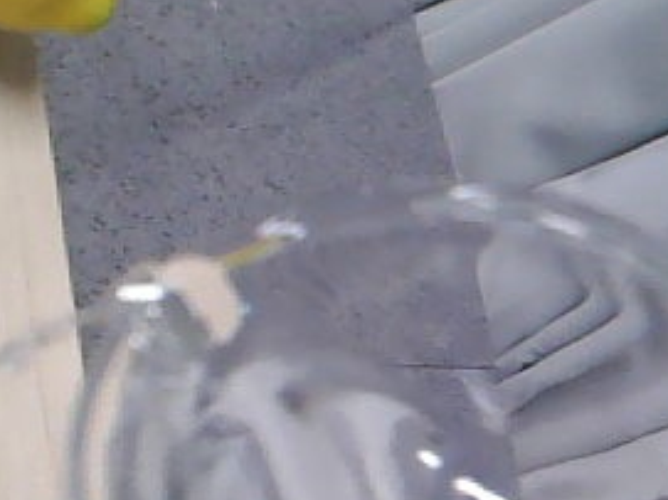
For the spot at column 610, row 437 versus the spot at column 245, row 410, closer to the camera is the spot at column 245, row 410.
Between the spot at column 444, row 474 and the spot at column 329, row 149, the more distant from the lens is the spot at column 329, row 149.
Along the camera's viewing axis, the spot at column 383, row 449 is 9.2 cm out.
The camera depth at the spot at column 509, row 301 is 10.1 cm.
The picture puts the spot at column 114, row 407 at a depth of 7.1 cm.
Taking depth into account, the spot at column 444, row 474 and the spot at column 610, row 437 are 2.7 cm apart.
